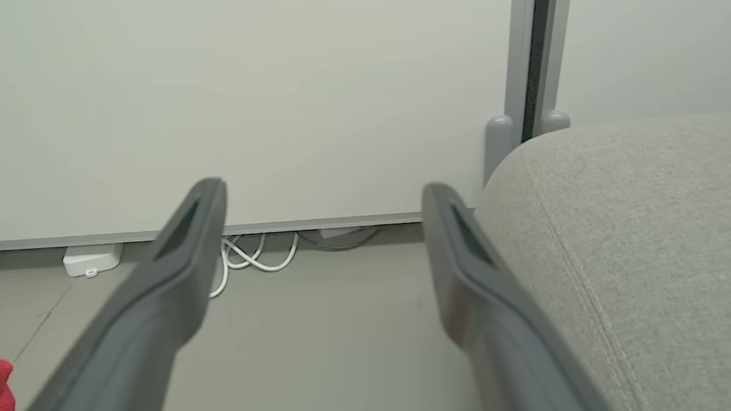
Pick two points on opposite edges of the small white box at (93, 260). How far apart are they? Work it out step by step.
Actual span ≈ 9.7 cm
Edge pixels: (63, 262), (119, 260)
Span in pixels = √((119 - 63)² + (262 - 260)²) = 56 px
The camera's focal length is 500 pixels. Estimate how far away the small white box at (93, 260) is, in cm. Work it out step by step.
Distance from the camera = focal length × actual span / span in pixels = 500 × 9.7 / 56 = 86.6 cm
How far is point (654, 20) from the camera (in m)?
0.644
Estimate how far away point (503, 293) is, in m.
0.074
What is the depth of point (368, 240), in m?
0.888
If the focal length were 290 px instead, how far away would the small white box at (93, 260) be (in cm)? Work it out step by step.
Distance from the camera = focal length × actual span / span in pixels = 290 × 9.7 / 56 = 50.2 cm
